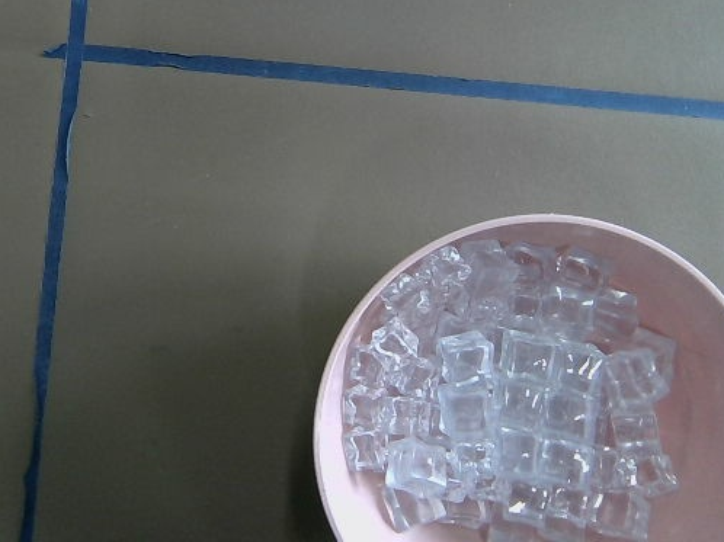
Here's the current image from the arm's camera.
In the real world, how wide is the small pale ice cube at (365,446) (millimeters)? About 22 millimeters, judging by the image.
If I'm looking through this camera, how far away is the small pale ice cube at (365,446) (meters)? It's 0.343 meters away.
